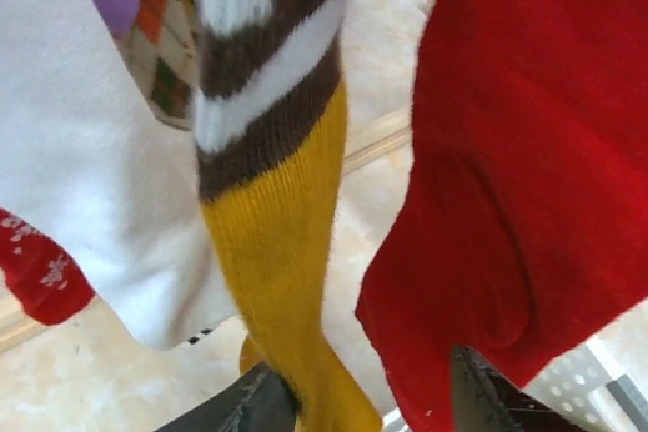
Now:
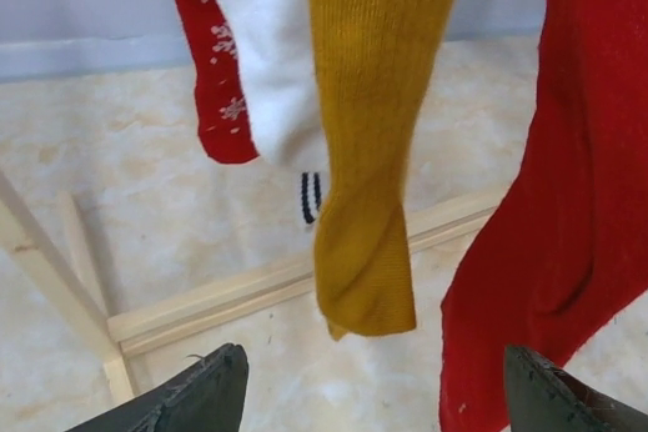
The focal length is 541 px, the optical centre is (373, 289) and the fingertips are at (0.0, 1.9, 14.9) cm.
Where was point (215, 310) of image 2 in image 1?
[8, 330]
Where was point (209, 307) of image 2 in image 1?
out of view
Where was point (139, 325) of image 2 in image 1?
out of view
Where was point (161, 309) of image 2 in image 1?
out of view
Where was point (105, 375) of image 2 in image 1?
out of view
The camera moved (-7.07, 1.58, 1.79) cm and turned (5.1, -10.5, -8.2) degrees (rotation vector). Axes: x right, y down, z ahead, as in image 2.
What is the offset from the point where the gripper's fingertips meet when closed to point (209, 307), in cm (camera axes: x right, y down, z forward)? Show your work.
Match in image 1: out of view, so can't triangulate
Depth ~ 37.4 cm
Right of the camera = (x - centre x) * depth / focal length = (209 - 373) * 37.4 / 541 = -11.3 cm
Down from the camera = (y - centre y) * depth / focal length = (307 - 289) * 37.4 / 541 = 1.2 cm
From the fingertips = (right, down, depth) - fingertips = (-11.3, 1.2, 37.4) - (0.0, 1.9, 14.9) = (-11.3, -0.7, 22.5) cm
Between the fingers? no
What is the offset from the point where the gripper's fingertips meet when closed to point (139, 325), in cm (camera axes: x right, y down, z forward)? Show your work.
Match in image 1: out of view, so can't triangulate
Depth ~ 34.8 cm
Right of the camera = (x - centre x) * depth / focal length = (139 - 373) * 34.8 / 541 = -15.1 cm
Down from the camera = (y - centre y) * depth / focal length = (325 - 289) * 34.8 / 541 = 2.3 cm
From the fingertips = (right, down, depth) - fingertips = (-15.1, 2.3, 34.8) - (0.0, 1.9, 14.9) = (-15.1, 0.4, 19.9) cm
Between the fingers? no
